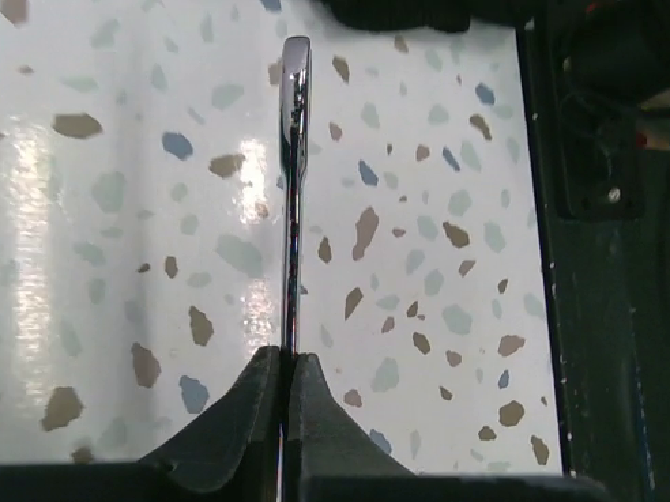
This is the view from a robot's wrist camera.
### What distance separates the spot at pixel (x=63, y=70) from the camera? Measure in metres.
Approximately 0.245 m

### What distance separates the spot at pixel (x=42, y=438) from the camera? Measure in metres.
Approximately 0.218 m

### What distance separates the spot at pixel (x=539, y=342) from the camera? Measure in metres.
Approximately 0.331 m

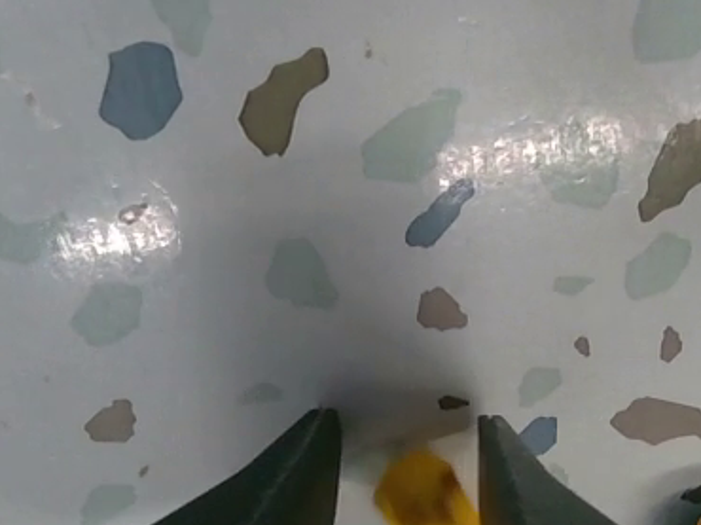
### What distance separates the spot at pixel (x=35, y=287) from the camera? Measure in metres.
Approximately 0.136 m

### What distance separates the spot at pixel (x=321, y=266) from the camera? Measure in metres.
Approximately 0.138 m

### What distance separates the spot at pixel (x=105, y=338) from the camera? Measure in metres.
Approximately 0.140 m

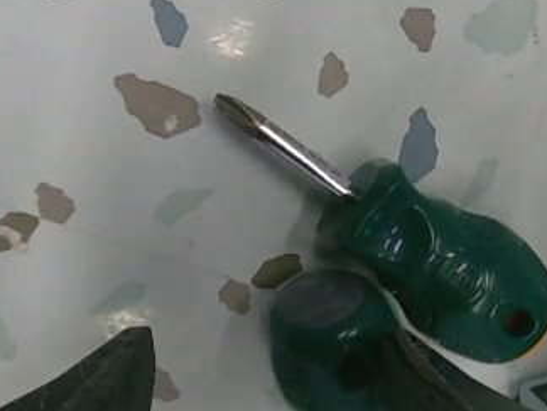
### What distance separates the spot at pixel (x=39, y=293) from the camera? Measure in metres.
Approximately 0.162 m

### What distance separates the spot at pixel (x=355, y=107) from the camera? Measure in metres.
Approximately 0.167 m

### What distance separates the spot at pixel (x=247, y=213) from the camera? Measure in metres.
Approximately 0.168 m

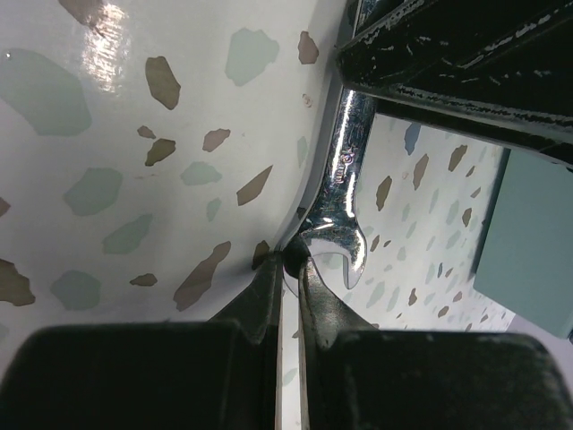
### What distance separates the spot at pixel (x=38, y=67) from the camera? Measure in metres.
Approximately 0.078 m

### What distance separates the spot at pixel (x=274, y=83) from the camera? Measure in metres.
Approximately 0.117 m

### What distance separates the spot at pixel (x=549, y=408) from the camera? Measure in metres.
Approximately 0.029 m

